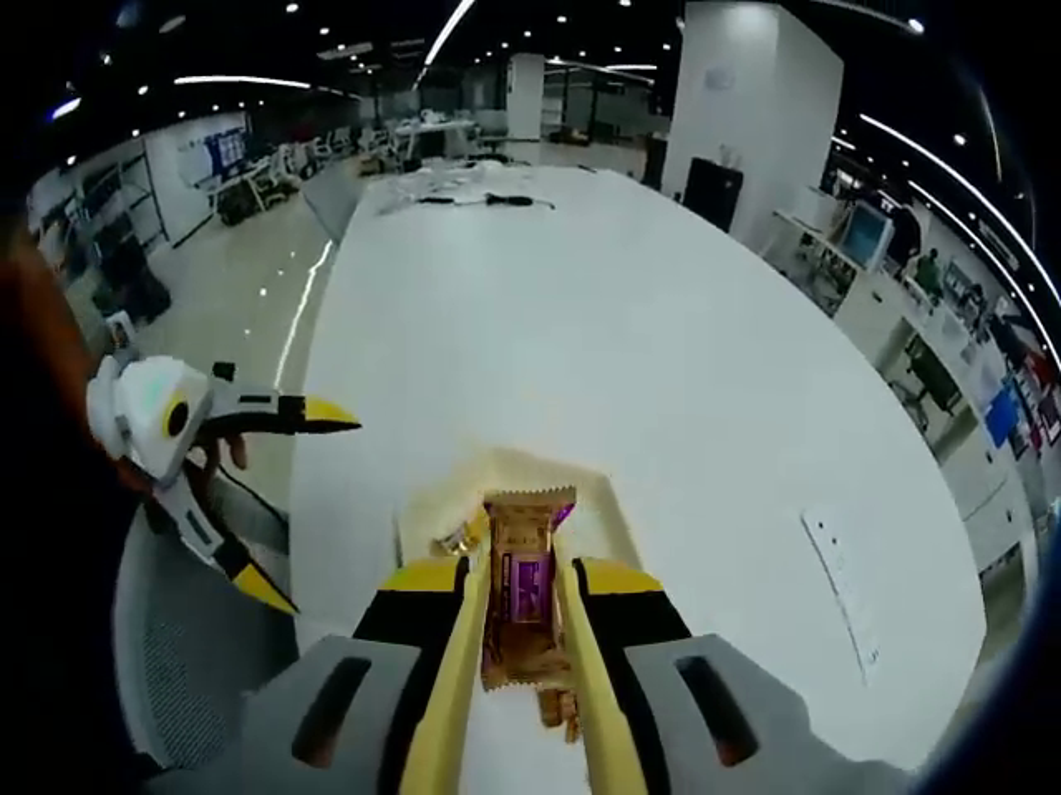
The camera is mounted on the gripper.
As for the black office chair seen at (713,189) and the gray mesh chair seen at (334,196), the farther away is the black office chair.
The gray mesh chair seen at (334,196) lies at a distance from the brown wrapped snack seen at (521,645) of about 120.3 centimetres.
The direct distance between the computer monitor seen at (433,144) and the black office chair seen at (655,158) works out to 331.5 centimetres.
